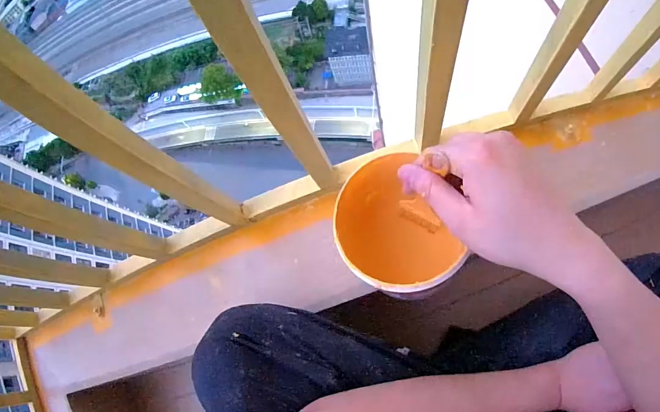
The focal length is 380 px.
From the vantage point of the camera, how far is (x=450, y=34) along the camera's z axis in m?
0.220

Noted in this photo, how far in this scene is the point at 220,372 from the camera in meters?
0.313

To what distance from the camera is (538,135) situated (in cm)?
41.3

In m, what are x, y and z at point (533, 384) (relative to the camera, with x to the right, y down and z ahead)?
(0.192, 0.180, 0.302)

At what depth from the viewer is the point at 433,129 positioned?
0.354m

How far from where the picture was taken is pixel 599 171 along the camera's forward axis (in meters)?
0.385

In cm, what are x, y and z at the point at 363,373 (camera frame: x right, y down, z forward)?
(2.6, 16.1, 33.8)

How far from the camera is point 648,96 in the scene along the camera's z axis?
1.299 feet

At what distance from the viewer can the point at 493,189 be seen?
21.0 cm

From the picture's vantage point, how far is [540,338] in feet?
1.278

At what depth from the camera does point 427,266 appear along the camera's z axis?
35.6 cm

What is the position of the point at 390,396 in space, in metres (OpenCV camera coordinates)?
(0.045, 0.164, 0.294)
